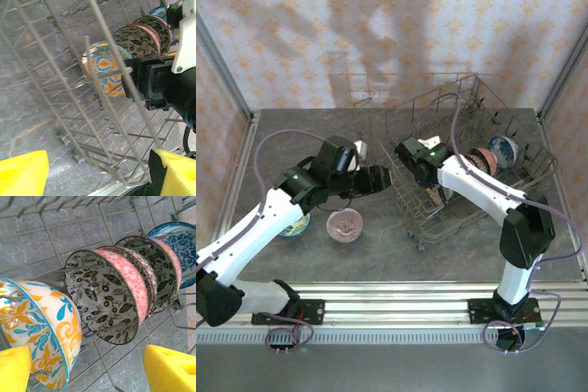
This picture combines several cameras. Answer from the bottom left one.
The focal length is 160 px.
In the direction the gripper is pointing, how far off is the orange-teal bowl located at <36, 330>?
4 inches in the pointing direction.
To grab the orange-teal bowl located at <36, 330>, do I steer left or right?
Left, I think.
